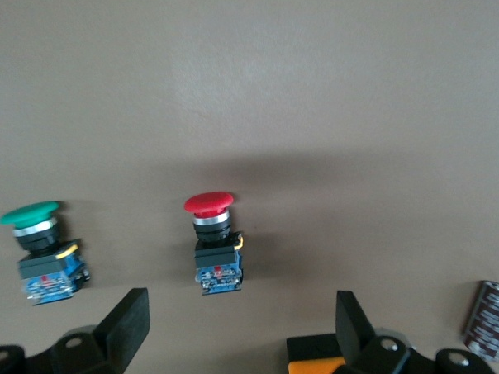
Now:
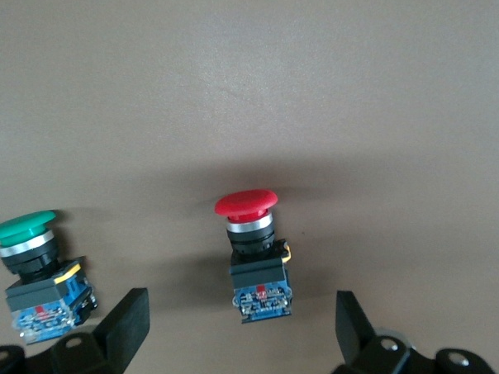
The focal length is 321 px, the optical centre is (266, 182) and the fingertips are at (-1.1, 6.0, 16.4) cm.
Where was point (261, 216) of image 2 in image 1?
[220, 213]
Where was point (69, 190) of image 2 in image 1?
[70, 185]
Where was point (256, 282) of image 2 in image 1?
[214, 264]
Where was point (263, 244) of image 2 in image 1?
[220, 235]
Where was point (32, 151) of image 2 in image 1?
[41, 153]
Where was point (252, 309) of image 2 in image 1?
[210, 284]
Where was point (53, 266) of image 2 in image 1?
[55, 245]
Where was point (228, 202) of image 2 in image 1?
[194, 202]
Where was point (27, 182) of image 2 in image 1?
[36, 177]
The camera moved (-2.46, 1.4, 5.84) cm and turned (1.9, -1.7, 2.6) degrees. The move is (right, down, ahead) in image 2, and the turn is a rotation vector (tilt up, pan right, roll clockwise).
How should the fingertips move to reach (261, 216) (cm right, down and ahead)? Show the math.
Same point in image 1: (220, 213)
Lens distortion: small
Corrected for the turn = (220, 213) rotated by (-1.9, 1.7, -2.6) degrees = (231, 225)
Shift in x = 231 - 261 = -30 px
Pixels from centre = 231 - 266 = -35 px
Depth = (focal length * move right - pixels from centre * move ahead) / shift = (321 * (-2.46) - (-35) * 5.84) / (-30) = (-789.66 - (-204.4)) / (-30) = -585.26 / (-30) = 19.5 cm
Right of the camera = (x - centre x) * depth / focal length = (261 - 266) * 19.5 / 321 = -0.3 cm
Down from the camera = (y - centre y) * depth / focal length = (216 - 182) * 19.5 / 321 = 2.1 cm
From the fingertips = (right, down, depth) - fingertips = (-0.3, 2.1, 19.5) - (-1.1, 6.0, 16.4) = (0.8, -3.9, 3.1) cm
If I closed now, would that point be between the fingertips? no
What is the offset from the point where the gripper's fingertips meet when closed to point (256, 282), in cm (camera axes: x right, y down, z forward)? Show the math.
Same point in image 1: (214, 264)
Lens distortion: small
Corrected for the turn = (214, 264) rotated by (-1.9, 1.7, -2.6) degrees = (227, 277)
Shift in x = 227 - 256 = -29 px
Pixels from centre = 227 - 266 = -39 px
Depth = (focal length * move right - pixels from centre * move ahead) / shift = (321 * (-2.46) - (-39) * 5.84) / (-29) = (-789.66 - (-227.76)) / (-29) = -561.9 / (-29) = 19.4 cm
Right of the camera = (x - centre x) * depth / focal length = (256 - 266) * 19.4 / 321 = -0.6 cm
Down from the camera = (y - centre y) * depth / focal length = (282 - 182) * 19.4 / 321 = 6.0 cm
From the fingertips = (right, down, depth) - fingertips = (-0.6, 6.0, 19.4) - (-1.1, 6.0, 16.4) = (0.5, 0.0, 3.0) cm
If I closed now, would that point be between the fingertips? no
